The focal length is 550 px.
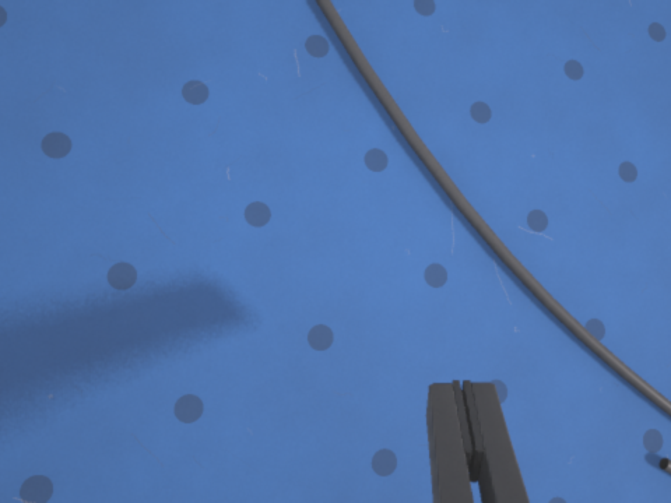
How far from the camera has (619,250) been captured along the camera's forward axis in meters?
0.208

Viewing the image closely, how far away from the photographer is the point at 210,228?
0.184 meters

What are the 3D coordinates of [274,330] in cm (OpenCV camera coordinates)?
(-2.0, 2.6, 18.2)

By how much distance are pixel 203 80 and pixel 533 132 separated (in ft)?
0.402

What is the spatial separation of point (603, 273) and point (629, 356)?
1.29 inches

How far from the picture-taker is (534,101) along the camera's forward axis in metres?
0.211

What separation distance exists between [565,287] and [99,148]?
16.8 cm

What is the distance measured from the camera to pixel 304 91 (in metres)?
0.196

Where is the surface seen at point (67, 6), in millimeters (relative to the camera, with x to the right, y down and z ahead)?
(-87, -80, 187)

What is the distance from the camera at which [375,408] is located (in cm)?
18.4

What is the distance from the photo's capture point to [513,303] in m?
0.198

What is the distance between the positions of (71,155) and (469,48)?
14.5cm

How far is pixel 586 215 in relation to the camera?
0.208 m

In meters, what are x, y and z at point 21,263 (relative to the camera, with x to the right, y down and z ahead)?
(-0.094, 0.004, 0.173)

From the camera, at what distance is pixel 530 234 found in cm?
20.3

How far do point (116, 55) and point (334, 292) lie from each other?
10.6cm

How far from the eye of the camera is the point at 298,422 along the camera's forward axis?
0.179m
